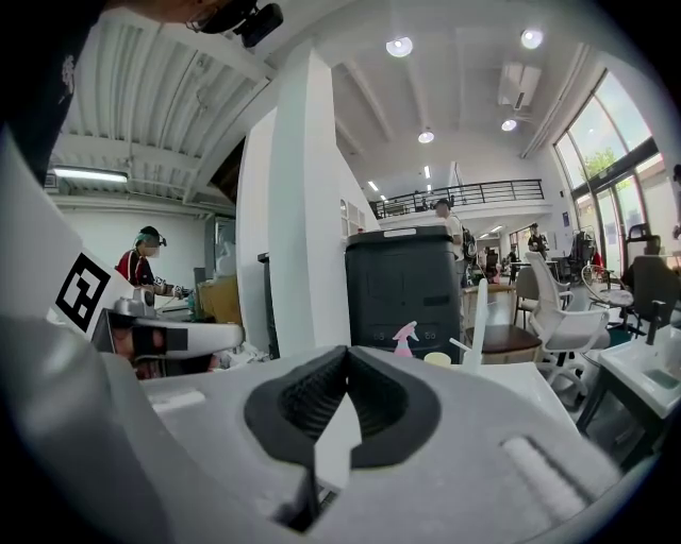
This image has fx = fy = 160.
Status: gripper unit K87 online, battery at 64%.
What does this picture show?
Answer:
It shows a gripper's view of a busy, white-walled workspace with people, chairs, tables and a large black container.
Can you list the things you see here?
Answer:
I can see a gripper, a pink spray bottle, a large black container, a white pillar, office chairs, tables, ceiling lights, tall windows, a balcony railing and several people.
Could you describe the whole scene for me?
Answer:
This is a wide, fisheye view of a bright white room with a high ceiling, tall windows on the right and a railed balcony at the back. A gripper with dark jaws fills the foreground, with a pink spray bottle and a big black container just beyond it. A few people are around the room, including one in a dark and red top on the left, and there are office chairs on the right.
the depth at the spot at (333, 342)?
Answer:
59.9cm.
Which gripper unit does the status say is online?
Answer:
The status says gripper unit K87 is online.
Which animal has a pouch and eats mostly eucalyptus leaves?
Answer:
The koala.
